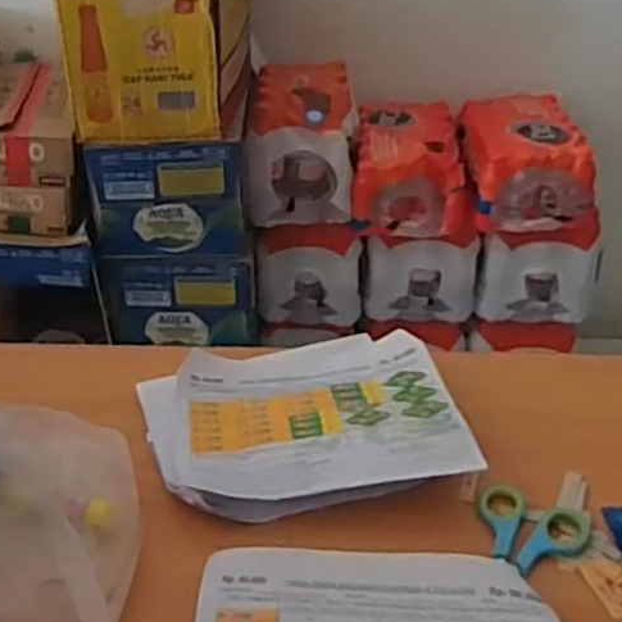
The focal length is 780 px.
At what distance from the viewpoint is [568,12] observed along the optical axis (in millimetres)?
1628

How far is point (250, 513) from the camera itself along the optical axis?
1.855 feet

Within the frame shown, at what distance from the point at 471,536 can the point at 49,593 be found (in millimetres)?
287

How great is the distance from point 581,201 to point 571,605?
3.372 feet

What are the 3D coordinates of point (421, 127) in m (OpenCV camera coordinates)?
(0.189, -0.337, 1.486)

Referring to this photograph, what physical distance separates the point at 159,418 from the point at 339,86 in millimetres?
942

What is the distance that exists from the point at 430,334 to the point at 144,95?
741 mm

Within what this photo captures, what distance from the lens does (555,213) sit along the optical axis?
4.762 ft

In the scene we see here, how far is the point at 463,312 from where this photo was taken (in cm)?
159.3

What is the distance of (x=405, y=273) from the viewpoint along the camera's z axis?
155.0cm

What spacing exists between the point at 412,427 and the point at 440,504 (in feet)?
0.186

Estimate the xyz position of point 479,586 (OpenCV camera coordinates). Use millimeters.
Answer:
(97, 168, 516)

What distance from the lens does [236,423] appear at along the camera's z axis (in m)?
0.631

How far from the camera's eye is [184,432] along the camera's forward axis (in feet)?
2.035

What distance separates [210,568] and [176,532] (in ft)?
0.213

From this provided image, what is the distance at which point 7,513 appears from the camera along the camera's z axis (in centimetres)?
50.3

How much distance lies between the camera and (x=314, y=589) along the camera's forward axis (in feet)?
1.701

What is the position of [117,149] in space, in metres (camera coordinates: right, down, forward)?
(-0.329, -0.275, 1.274)
